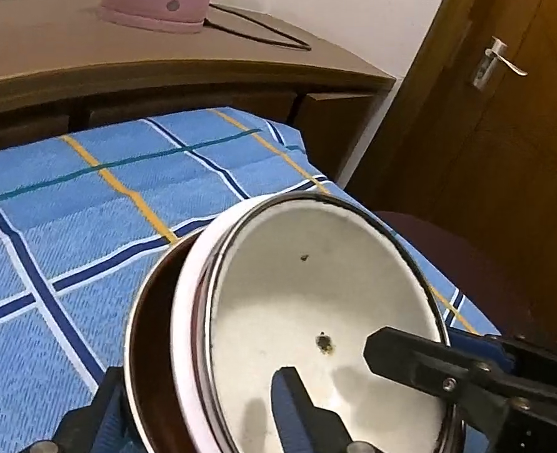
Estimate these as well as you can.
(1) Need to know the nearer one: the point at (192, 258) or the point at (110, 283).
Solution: the point at (192, 258)
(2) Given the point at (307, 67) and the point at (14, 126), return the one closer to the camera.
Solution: the point at (14, 126)
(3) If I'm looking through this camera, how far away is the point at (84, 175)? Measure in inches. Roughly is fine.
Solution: 9 in
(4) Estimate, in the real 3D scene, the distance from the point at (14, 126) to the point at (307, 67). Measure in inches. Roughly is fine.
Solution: 16 in
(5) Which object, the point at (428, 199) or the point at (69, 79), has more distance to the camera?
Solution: the point at (428, 199)
